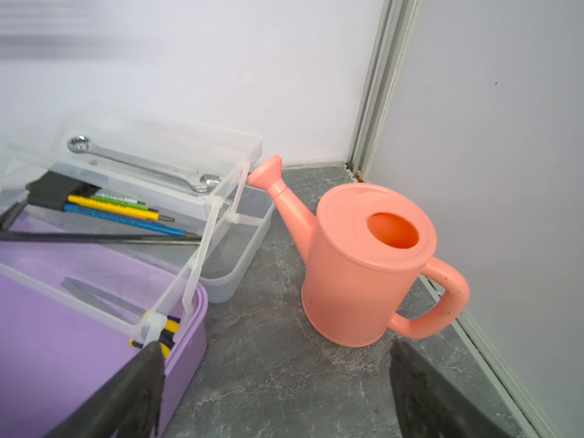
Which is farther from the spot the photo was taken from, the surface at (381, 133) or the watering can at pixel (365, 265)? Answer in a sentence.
Between the watering can at pixel (365, 265) and the surface at (381, 133), the one that lies farther from the camera is the surface at (381, 133).

